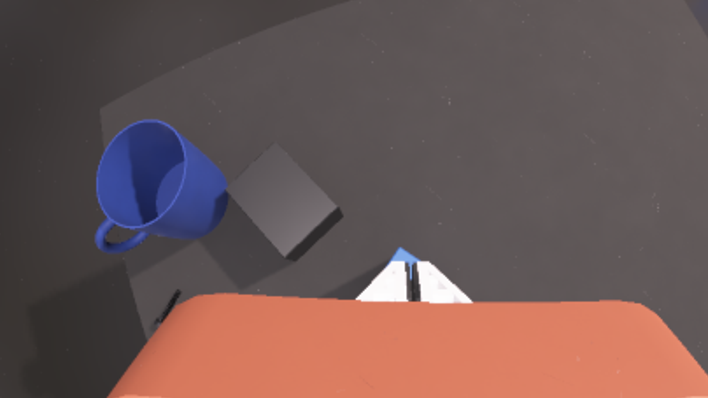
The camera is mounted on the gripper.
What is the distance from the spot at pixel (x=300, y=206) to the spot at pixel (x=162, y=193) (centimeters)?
16.8 centimeters
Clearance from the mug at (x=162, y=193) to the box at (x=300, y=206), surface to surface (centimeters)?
1.2 centimeters
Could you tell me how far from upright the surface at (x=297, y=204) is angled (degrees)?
90°
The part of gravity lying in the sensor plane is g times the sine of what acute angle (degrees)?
13°
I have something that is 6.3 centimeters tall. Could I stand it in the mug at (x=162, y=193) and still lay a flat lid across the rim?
yes
